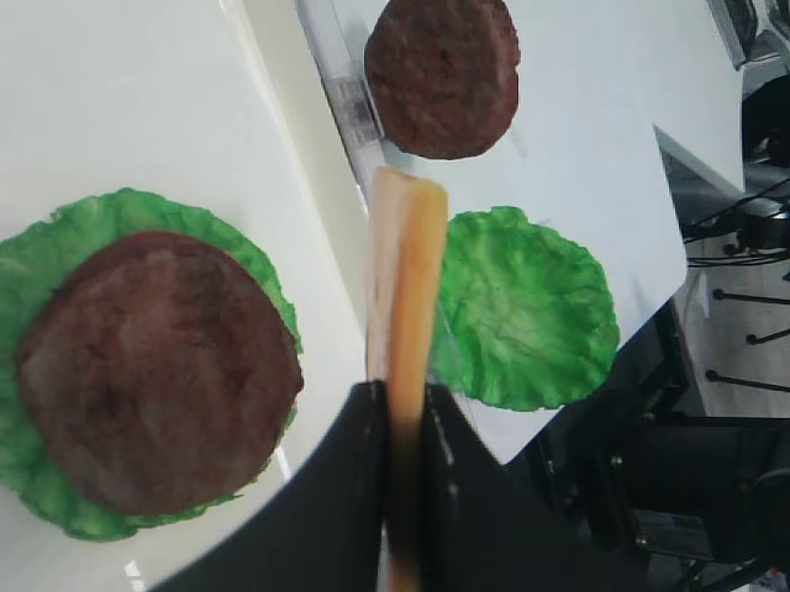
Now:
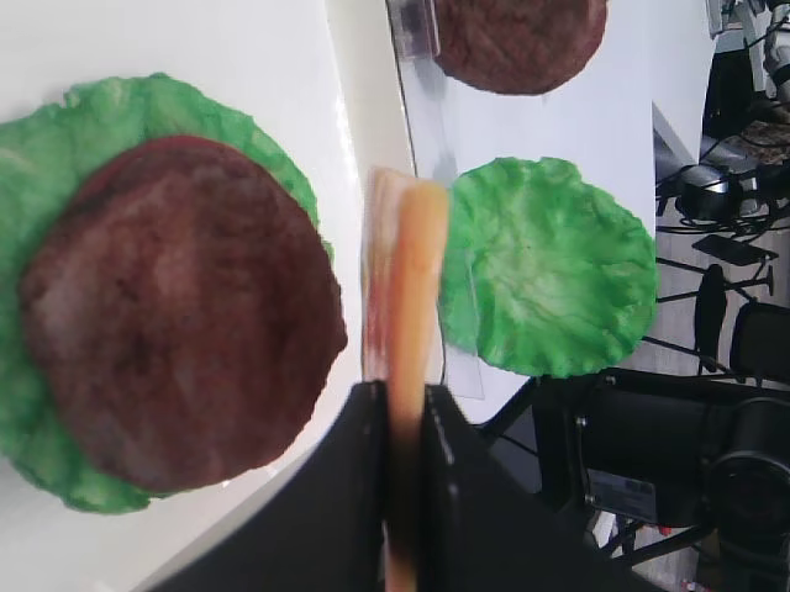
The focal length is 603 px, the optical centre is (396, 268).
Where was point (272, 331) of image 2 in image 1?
[228, 377]
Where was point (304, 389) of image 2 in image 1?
[264, 426]
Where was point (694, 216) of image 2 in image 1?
[759, 246]
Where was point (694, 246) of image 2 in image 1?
[785, 278]
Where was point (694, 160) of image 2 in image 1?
[743, 192]
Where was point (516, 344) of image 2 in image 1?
[508, 382]
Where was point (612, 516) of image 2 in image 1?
[672, 559]
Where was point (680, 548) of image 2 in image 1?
[746, 583]
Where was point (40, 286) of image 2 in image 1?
[26, 353]
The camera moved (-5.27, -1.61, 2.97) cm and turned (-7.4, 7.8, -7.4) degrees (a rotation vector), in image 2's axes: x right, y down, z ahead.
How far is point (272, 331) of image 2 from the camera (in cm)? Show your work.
Match in image 1: (228, 377)
Lens distortion: small
Corrected for the turn = (228, 377) rotated by (7.4, -7.8, 7.4) degrees = (130, 273)
Shift in x = 130 − 272 = -142 px
Pixels from centre = 130 − 396 = -266 px
Depth = (focal length × move right − pixels from centre × move ahead) / shift = (603 × (-5.27) − (-266) × 2.97) / (-142) = (-3177.81 − (-790.02)) / (-142) = -2387.79 / (-142) = 16.8 cm
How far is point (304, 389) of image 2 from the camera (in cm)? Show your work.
Match in image 1: (264, 426)
Lens distortion: small
Corrected for the turn = (264, 426) rotated by (7.4, -7.8, 7.4) degrees = (164, 326)
Shift in x = 164 − 304 = -140 px
Pixels from centre = 164 − 396 = -232 px
Depth = (focal length × move right − pixels from centre × move ahead) / shift = (603 × (-5.27) − (-232) × 2.97) / (-140) = (-3177.81 − (-689.04)) / (-140) = -2488.77 / (-140) = 17.8 cm
